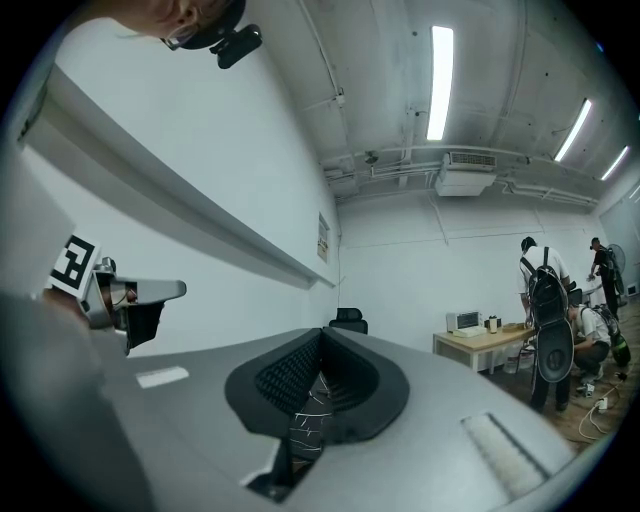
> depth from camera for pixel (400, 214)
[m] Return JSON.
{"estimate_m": 2.30}
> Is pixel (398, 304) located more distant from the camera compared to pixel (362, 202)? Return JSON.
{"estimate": false}
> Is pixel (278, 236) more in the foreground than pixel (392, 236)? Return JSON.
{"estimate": true}
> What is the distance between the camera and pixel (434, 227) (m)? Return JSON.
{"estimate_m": 2.05}
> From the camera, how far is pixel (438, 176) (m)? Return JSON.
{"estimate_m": 1.88}
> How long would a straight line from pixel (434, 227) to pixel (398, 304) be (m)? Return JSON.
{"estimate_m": 1.34}
